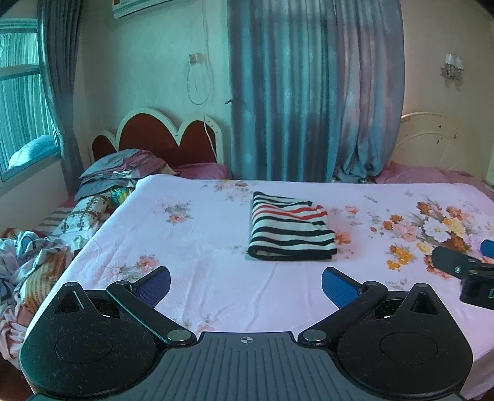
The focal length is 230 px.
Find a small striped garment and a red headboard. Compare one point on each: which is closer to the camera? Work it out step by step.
Small striped garment: pixel (292, 229), depth: about 63.4 cm
Red headboard: pixel (157, 138), depth: about 187.5 cm
Comparison: 63.4 < 187.5
Closer to the camera: small striped garment
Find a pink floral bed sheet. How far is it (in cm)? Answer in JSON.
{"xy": [201, 247], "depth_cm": 60.5}
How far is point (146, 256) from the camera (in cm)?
56.3
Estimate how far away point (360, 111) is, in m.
1.643
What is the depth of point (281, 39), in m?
1.446
